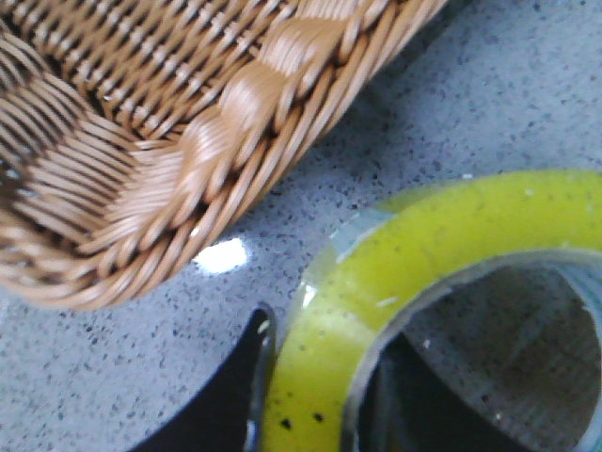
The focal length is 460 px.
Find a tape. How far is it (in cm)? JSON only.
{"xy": [431, 239], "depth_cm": 8.1}
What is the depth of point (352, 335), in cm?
8.3
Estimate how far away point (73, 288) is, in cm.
11.2
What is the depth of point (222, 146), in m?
0.122
